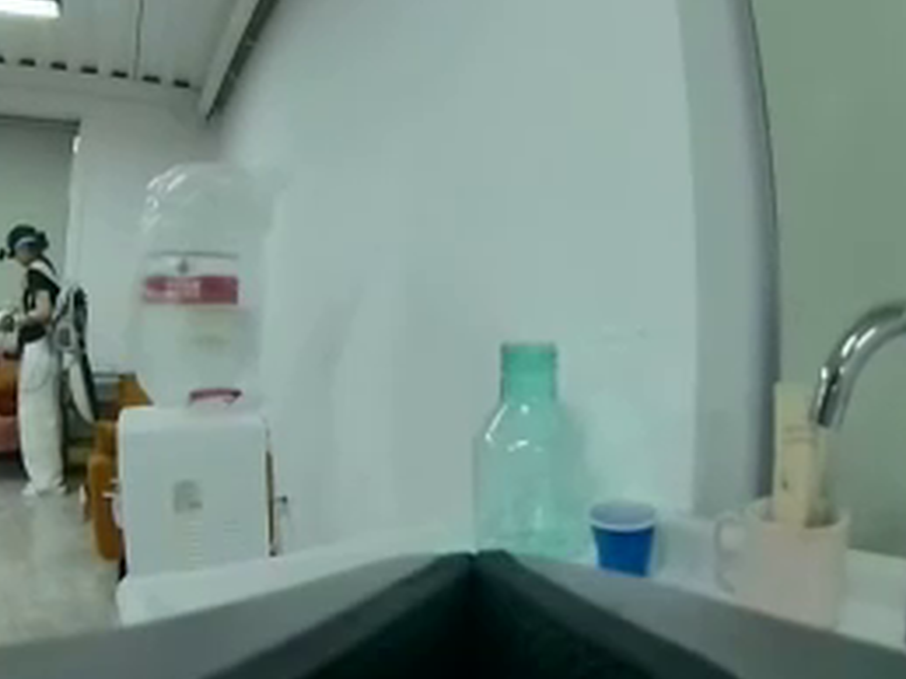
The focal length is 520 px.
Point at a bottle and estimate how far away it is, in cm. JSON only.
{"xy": [529, 505], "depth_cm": 53.3}
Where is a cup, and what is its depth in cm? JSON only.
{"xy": [778, 568], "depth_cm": 35.0}
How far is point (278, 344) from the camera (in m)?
1.93
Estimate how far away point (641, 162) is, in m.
0.60
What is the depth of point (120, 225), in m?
3.44
